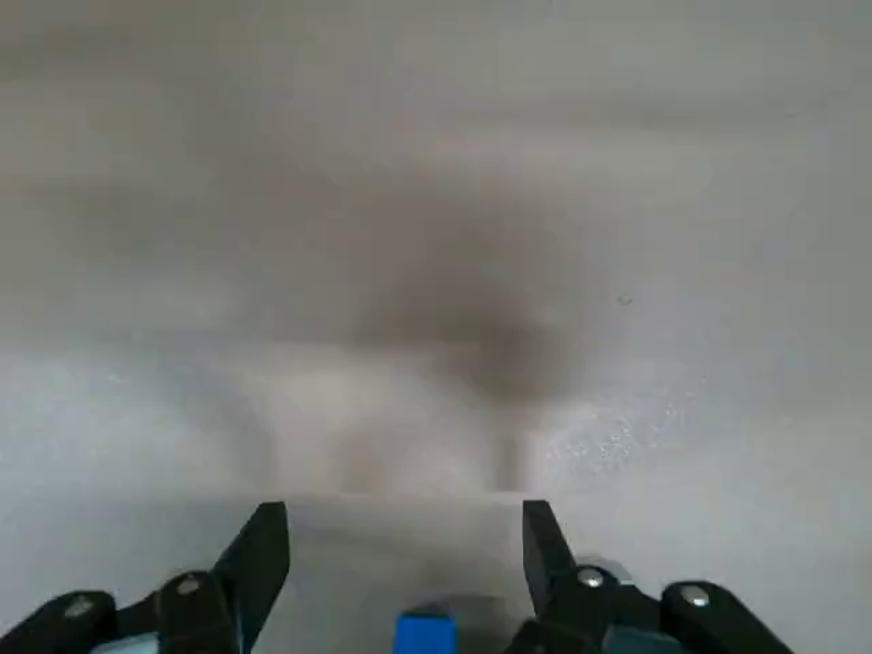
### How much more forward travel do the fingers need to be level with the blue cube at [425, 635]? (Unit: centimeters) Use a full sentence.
The approach depth from the fingertips to the blue cube at [425, 635] is about 0.5cm.

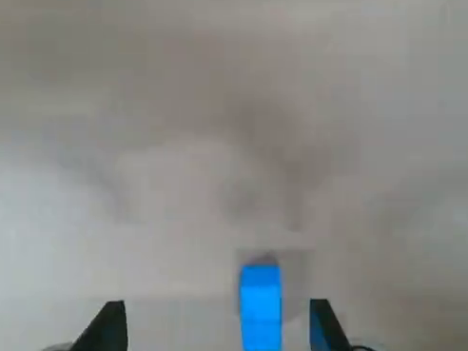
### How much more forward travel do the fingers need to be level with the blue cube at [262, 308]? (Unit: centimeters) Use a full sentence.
The approach depth from the fingertips to the blue cube at [262, 308] is about 1.3cm.

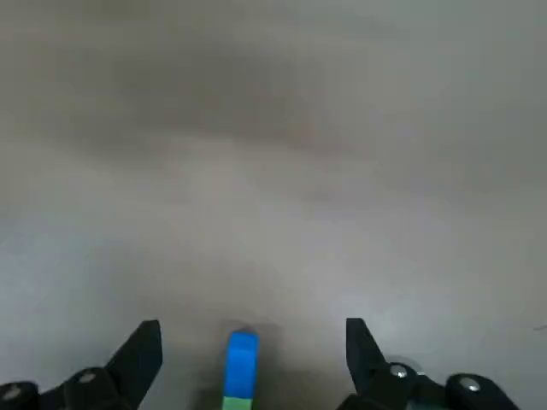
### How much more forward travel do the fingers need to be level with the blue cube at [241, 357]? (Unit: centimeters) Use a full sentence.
The approach depth from the fingertips to the blue cube at [241, 357] is about 4.9cm.

